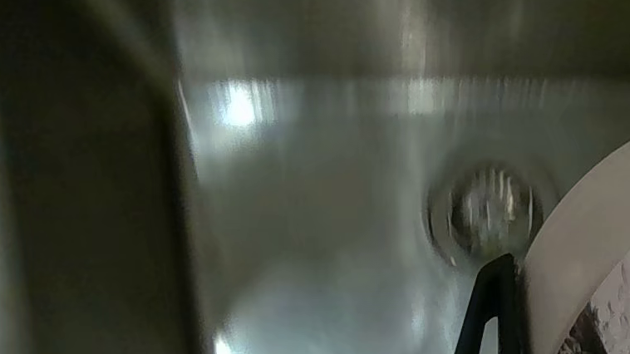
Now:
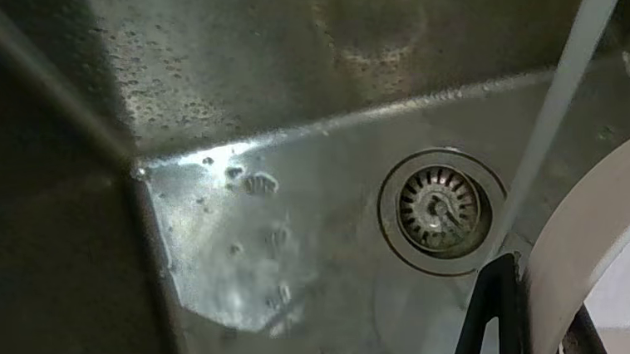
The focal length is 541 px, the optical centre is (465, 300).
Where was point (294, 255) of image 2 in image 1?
[329, 228]
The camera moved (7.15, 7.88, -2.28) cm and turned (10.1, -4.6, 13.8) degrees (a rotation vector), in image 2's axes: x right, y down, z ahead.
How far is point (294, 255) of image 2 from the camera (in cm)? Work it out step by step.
Same point in image 1: (329, 228)
Lens distortion: small
Corrected for the turn = (329, 228) rotated by (-10.1, 4.6, -13.8) degrees = (373, 352)
Shift in y = 352 - 255 = 97 px
Pixels from centre = 352 - 300 = 52 px
Depth = (focal length × move down - pixels from centre × move ahead) / shift = (541 × 7.88 - 52 × (-2.28)) / 97 = (4263.08 - (-118.56)) / 97 = 4381.64 / 97 = 45.2 cm
